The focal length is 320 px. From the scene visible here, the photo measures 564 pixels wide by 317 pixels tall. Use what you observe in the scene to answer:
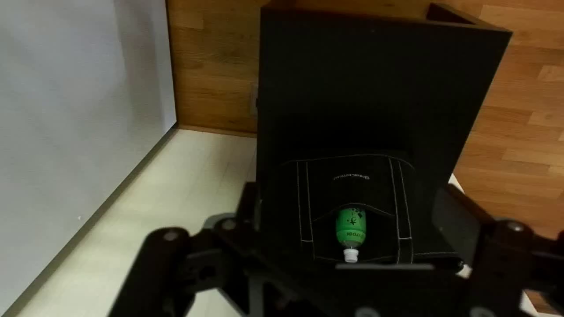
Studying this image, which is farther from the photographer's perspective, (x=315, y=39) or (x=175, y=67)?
(x=175, y=67)

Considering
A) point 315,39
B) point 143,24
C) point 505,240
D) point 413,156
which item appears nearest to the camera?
point 505,240

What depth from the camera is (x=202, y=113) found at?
1401 millimetres

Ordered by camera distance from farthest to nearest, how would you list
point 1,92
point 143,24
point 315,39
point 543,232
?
point 543,232
point 143,24
point 315,39
point 1,92

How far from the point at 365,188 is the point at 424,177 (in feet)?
0.919

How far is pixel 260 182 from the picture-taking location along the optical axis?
3.117 ft

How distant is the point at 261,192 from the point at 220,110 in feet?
1.947

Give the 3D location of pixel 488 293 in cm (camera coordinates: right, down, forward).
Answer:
(4.8, 3.1, 7.5)

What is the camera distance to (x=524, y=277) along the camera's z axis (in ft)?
0.279

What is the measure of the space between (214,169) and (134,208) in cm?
31.4

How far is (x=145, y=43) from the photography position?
40.04 inches

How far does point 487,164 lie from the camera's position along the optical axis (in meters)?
1.388

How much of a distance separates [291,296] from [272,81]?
2.407 feet

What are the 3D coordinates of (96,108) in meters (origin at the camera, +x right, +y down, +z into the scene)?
(-0.482, -0.132, 0.830)

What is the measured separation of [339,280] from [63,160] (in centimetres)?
84.1

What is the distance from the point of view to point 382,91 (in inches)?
30.60

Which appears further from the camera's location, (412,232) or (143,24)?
(143,24)

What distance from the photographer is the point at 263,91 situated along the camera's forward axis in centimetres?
79.2

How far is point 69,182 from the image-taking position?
2.539 feet

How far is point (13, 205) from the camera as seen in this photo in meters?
0.627

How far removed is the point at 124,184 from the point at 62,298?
424mm

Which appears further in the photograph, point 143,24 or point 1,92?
point 143,24

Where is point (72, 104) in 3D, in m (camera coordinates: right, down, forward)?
(-0.486, -0.129, 0.740)
